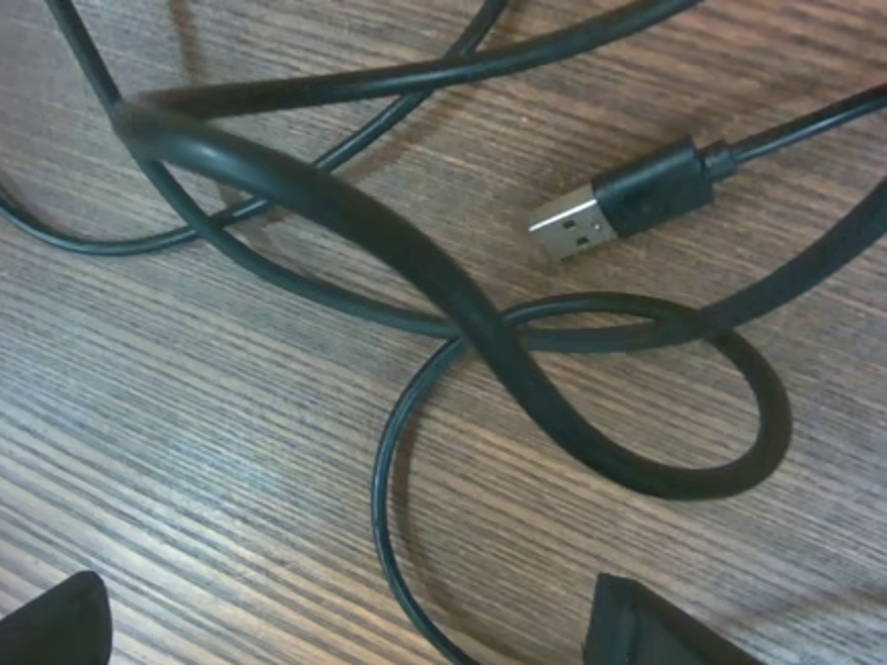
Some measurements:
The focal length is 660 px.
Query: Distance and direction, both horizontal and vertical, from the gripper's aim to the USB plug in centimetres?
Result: Right by 5.1 cm, then up by 5.2 cm
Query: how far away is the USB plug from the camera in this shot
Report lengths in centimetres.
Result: 11.2 cm
